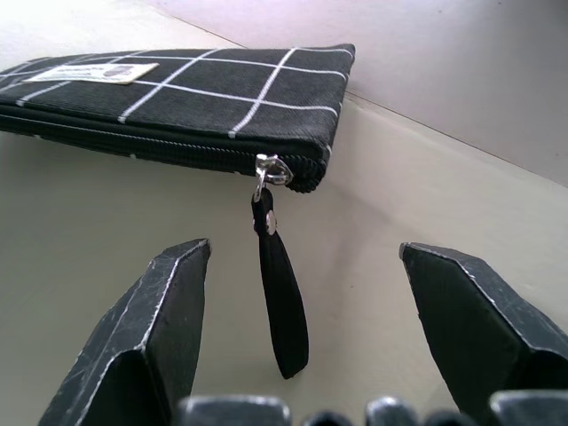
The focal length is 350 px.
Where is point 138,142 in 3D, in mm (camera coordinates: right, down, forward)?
(-48, -24, 119)

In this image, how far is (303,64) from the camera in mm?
168

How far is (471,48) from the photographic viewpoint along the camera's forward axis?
0.214 metres

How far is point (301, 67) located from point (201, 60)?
50 mm

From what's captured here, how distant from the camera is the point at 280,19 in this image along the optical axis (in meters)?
0.251

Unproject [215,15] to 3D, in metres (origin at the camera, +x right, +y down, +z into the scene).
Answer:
(-0.049, -0.151, 0.266)

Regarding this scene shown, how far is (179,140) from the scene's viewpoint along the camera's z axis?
11.7cm

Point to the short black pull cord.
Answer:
(281, 293)

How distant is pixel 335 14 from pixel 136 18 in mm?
160

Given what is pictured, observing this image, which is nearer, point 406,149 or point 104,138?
point 104,138

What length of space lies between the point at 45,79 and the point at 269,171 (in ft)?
0.391

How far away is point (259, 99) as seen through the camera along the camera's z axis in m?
0.136

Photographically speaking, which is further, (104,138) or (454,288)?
(104,138)

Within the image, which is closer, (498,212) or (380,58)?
(498,212)

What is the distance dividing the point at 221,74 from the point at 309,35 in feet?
0.361

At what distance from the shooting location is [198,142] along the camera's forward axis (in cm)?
11.5

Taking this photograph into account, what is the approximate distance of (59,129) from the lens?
5.08 inches

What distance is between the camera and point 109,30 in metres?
0.276
